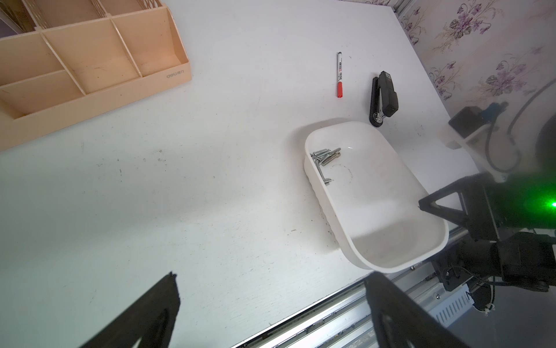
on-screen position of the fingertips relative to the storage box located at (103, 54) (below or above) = below
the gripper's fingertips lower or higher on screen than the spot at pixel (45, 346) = higher
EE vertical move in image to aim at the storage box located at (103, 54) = up
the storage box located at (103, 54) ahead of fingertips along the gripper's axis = 289 mm
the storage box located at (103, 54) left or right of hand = left
